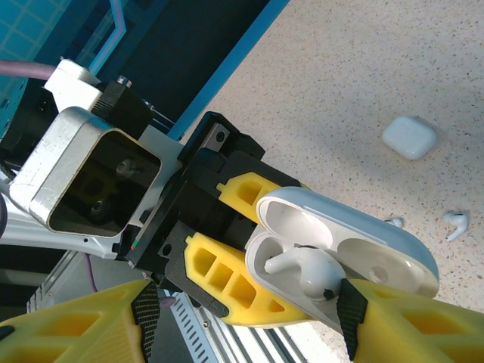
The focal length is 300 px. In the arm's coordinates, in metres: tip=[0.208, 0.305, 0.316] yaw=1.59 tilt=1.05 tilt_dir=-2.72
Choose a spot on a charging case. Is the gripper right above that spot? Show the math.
Charging case: pixel (375, 251)
Spot straight below the gripper: (276, 299)
Offset right in the picture ≈ 0.037 m
Offset up in the picture ≈ 0.011 m
Picture right, in the arm's axes = (cos(yaw), sin(yaw)) = (cos(1.59), sin(1.59)) = (-0.019, 1.000)
Picture up, in the arm's axes = (-sin(yaw), cos(yaw)) = (-1.000, -0.019)
Move = offset right × picture right + offset up × picture up = 0.037 × (-0.019, 1.000) + 0.011 × (-1.000, -0.019) = (-0.012, 0.037) m
Target = tip + move = (0.208, 0.305) + (-0.012, 0.037) = (0.196, 0.342) m
Length of the move = √((-0.012)² + 0.037²) = 0.039 m
Lined up (within 0.02 m)? 0.039 ≥ 0.02, so no
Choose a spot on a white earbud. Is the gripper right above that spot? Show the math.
White earbud: pixel (323, 274)
Spot straight below the gripper: (276, 299)
Offset right in the picture ≈ 0.021 m
Offset up in the picture ≈ 0.007 m
Picture right, in the arm's axes = (cos(yaw), sin(yaw)) = (cos(1.59), sin(1.59)) = (-0.019, 1.000)
Picture up, in the arm's axes = (-sin(yaw), cos(yaw)) = (-1.000, -0.019)
Move = offset right × picture right + offset up × picture up = 0.021 × (-0.019, 1.000) + 0.007 × (-1.000, -0.019) = (-0.007, 0.021) m
Target = tip + move = (0.208, 0.305) + (-0.007, 0.021) = (0.201, 0.326) m
Length of the move = √((-0.007)² + 0.021²) = 0.022 m
Lined up (within 0.02 m)? 0.022 ≥ 0.02, so no
